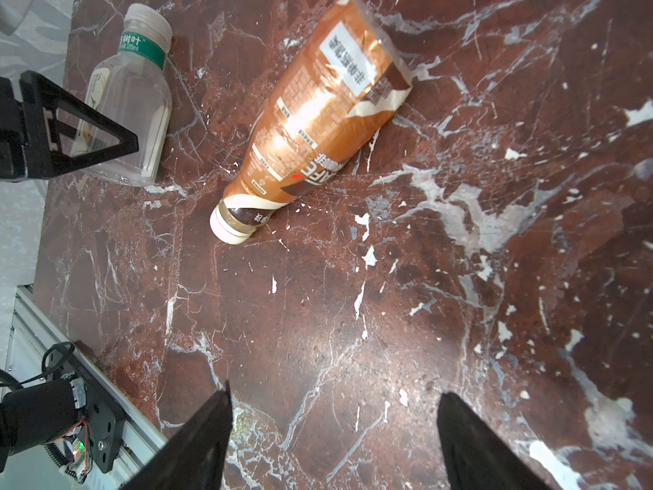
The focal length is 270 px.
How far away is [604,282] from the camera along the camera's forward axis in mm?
123

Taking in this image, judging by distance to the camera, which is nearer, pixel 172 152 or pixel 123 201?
pixel 172 152

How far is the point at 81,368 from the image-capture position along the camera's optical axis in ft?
1.184

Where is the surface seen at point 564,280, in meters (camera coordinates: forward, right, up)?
(0.131, 0.115, -0.016)

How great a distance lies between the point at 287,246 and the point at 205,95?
0.175 m

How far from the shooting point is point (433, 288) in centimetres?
16.0

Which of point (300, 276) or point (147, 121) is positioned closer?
point (300, 276)

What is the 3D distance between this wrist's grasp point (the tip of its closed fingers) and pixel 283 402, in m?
0.134

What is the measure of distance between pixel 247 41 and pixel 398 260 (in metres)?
0.227

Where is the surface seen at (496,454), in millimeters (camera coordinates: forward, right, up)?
(64, 41, -47)

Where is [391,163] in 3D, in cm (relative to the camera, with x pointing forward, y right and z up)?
(17.7, 4.2, 4.9)

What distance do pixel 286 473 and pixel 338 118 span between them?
232 mm

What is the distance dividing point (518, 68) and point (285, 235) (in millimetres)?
173

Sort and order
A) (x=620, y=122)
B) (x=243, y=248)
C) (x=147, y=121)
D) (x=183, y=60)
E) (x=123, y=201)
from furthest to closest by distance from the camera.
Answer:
(x=123, y=201)
(x=183, y=60)
(x=147, y=121)
(x=243, y=248)
(x=620, y=122)

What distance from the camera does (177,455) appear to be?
6.6 cm

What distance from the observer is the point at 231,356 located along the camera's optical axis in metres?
0.239

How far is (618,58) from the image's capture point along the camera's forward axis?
125 millimetres

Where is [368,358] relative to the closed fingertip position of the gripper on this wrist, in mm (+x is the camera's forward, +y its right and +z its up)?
(84, 27, -18)

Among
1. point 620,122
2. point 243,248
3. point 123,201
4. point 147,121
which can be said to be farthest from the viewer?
point 123,201

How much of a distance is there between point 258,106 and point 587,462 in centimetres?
29.4

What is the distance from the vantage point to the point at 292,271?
0.693ft

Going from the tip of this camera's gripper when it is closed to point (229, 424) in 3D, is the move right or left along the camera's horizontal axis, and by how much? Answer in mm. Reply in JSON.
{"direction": "left", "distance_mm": 33}

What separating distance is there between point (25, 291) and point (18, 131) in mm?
494

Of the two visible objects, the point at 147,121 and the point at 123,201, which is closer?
the point at 147,121

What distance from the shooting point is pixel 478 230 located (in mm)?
150

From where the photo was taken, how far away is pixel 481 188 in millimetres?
150

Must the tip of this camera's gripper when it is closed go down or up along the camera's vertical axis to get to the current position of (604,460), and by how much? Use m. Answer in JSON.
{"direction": "down", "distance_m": 0.039}
